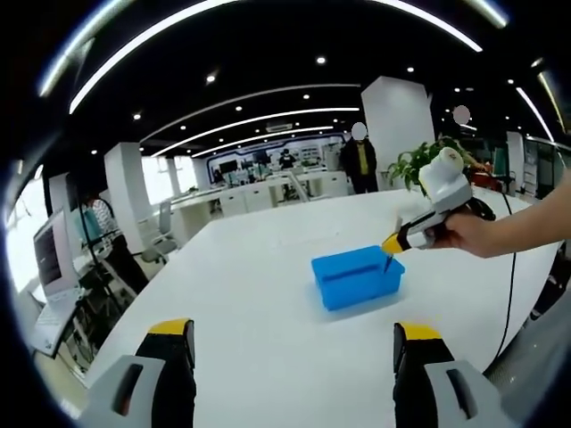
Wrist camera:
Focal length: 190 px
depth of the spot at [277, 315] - 1.1 ft
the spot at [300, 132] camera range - 15.7 ft
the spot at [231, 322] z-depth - 1.1 ft
